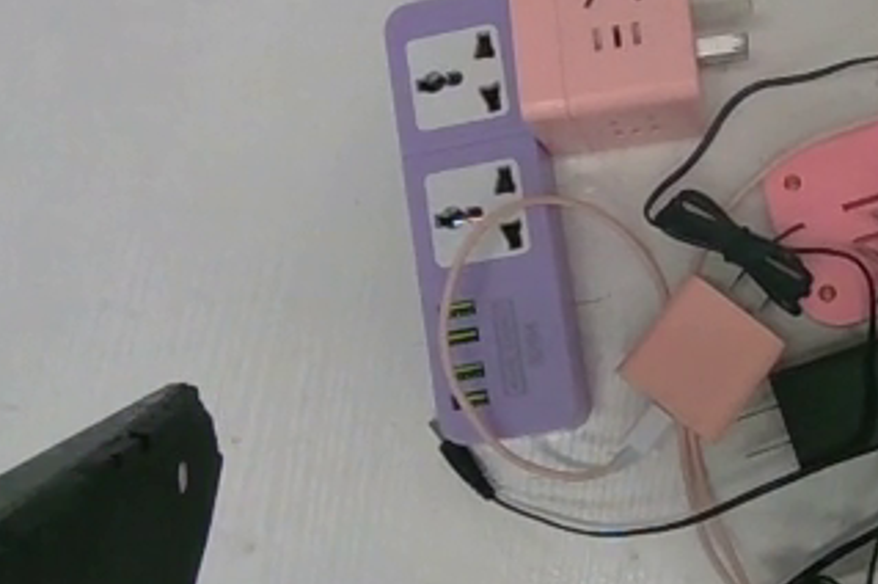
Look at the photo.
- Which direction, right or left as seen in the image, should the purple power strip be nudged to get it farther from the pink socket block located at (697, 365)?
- Left
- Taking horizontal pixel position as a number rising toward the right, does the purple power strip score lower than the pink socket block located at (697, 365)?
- Yes
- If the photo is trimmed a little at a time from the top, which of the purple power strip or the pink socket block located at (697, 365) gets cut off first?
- The purple power strip
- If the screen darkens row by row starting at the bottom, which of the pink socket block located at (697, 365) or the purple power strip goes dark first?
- The pink socket block
